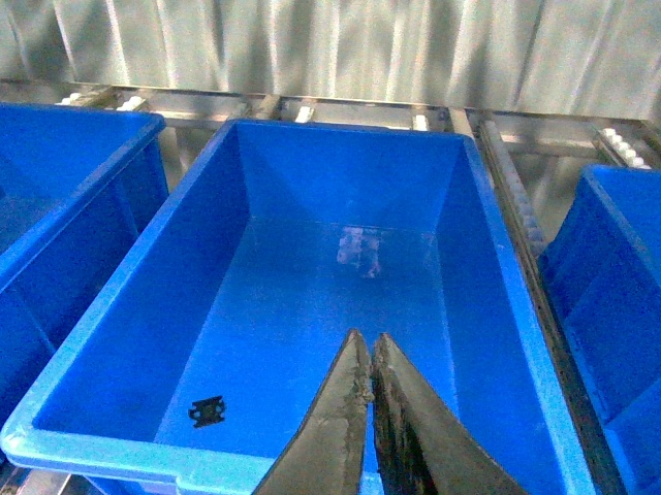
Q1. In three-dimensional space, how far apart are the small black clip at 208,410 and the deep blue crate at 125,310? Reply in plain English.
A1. approx 148 mm

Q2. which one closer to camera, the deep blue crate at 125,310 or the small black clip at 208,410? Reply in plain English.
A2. The deep blue crate, it seems.

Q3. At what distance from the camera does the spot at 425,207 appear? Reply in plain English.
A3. The spot at 425,207 sits about 686 mm away.

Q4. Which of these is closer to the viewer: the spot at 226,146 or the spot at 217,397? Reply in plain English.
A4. The spot at 217,397 is closest.

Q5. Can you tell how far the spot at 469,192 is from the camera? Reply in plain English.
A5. It's 547 mm away.

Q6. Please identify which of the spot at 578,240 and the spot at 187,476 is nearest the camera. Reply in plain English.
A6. That's the spot at 187,476.

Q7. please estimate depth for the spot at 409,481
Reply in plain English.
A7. Roughly 69 mm.

